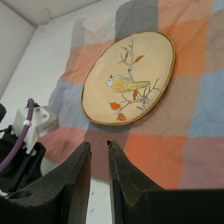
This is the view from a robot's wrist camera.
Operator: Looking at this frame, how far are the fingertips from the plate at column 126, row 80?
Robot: about 33.1 cm
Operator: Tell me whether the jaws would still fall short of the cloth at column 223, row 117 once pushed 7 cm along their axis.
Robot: yep
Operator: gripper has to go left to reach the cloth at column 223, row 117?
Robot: nope
